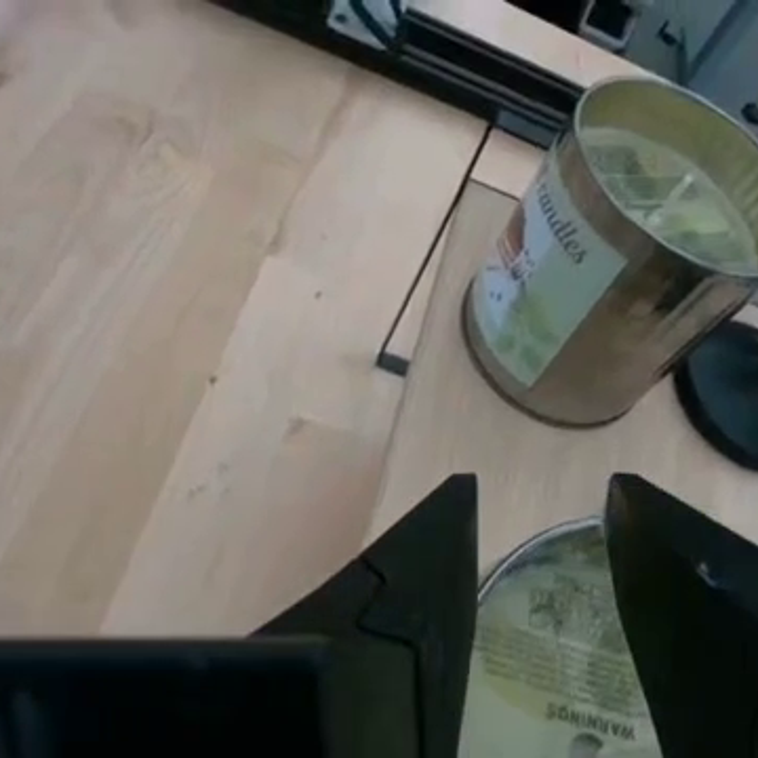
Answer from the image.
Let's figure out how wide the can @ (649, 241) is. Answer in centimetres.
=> about 6.7 cm
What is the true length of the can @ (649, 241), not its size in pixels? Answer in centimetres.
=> about 11.7 cm
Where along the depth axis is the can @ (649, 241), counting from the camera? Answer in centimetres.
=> about 17.5 cm
